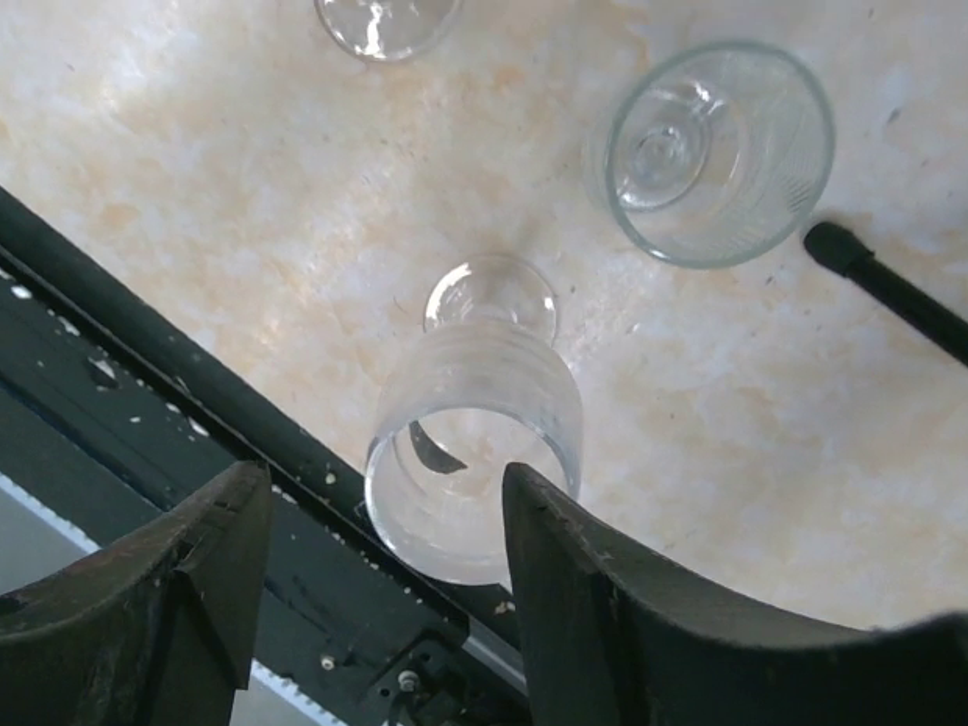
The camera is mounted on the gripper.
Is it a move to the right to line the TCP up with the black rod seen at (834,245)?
yes
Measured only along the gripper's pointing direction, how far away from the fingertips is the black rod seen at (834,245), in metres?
approximately 0.156 metres
